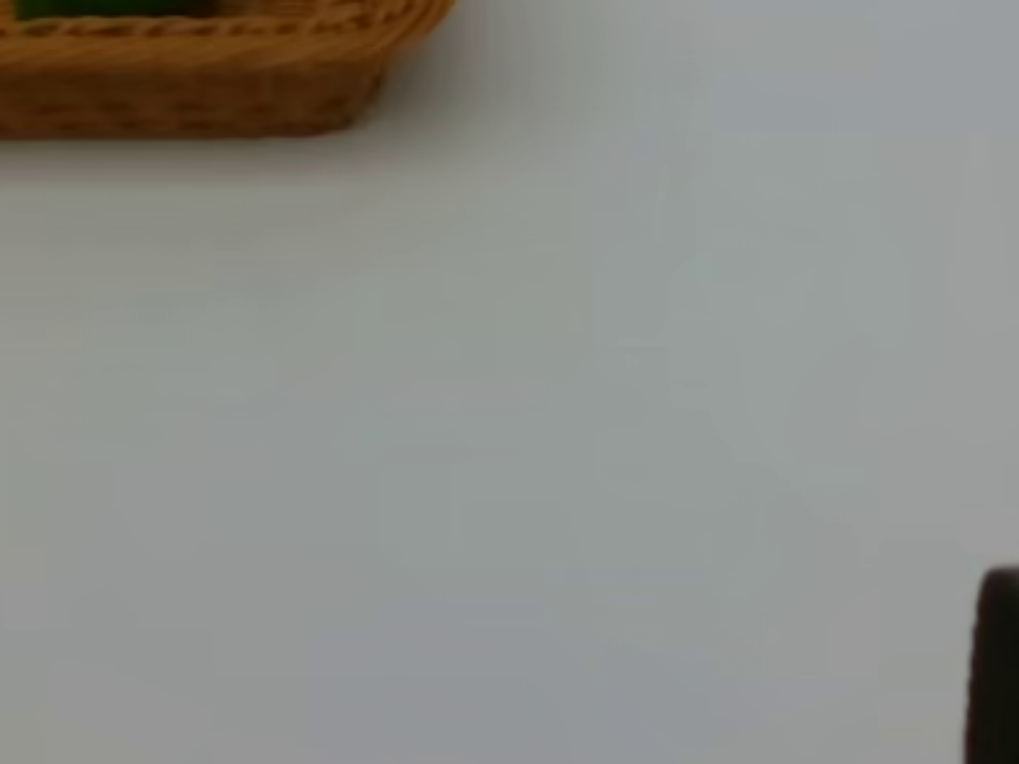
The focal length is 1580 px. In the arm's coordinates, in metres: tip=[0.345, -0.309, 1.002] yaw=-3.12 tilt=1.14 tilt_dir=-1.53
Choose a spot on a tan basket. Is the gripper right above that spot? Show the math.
Tan basket: at (328, 74)
Spot straight below the gripper: below the picture
Gap right in the picture ≈ -0.017 m
Gap up in the picture ≈ 0.331 m
Picture right, in the arm's axes = (cos(yaw), sin(yaw)) = (cos(-3.12), sin(-3.12)) = (-1.000, -0.022)
Picture up, in the arm's axes = (-sin(yaw), cos(yaw)) = (0.022, -1.000)
Move = gap right × picture right + gap up × picture up = -0.017 × (-1.000, -0.022) + 0.331 × (0.022, -1.000) = (0.024, -0.331) m
New position = tip + move = (0.345, -0.309) + (0.024, -0.331) = (0.369, -0.640) m
Length of the move = √(0.024² + (-0.331)²) = 0.332 m
Lined up (within 0.02 m)? 0.332 ≥ 0.02, so no
